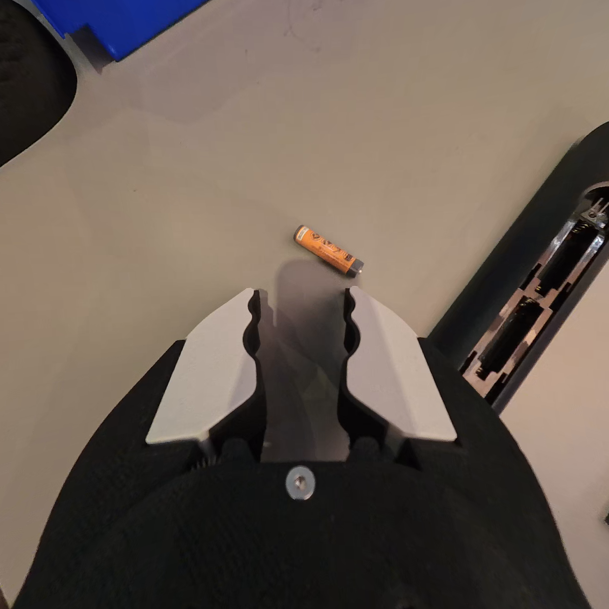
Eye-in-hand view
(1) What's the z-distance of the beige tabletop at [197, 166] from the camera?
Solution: 0.169 meters
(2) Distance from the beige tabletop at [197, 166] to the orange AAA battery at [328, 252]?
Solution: 0.108 meters
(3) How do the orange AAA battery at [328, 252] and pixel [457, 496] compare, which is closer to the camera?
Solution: Pixel [457, 496]
